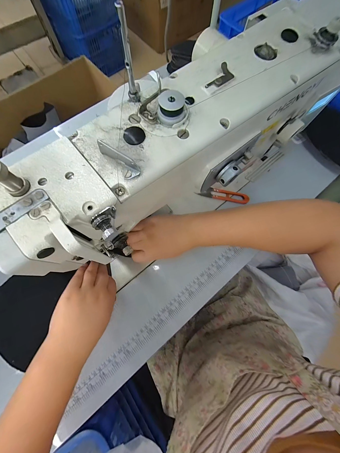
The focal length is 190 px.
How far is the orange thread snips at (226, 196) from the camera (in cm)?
42.0
